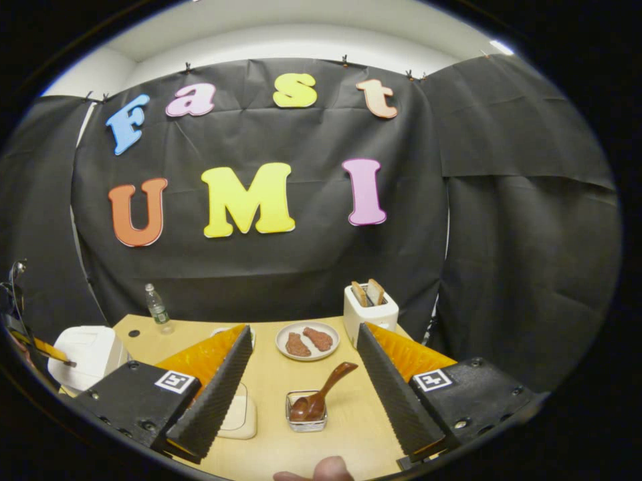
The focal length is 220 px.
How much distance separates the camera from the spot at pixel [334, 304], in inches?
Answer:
36.0 in.
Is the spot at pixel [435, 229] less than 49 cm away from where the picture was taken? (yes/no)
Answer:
No.
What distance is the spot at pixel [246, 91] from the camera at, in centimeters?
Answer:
72.9 cm.
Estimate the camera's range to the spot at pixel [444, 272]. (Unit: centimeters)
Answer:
99.4 cm.
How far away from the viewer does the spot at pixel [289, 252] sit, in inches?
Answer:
33.1 in.
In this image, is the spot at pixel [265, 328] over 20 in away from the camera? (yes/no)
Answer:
Yes.
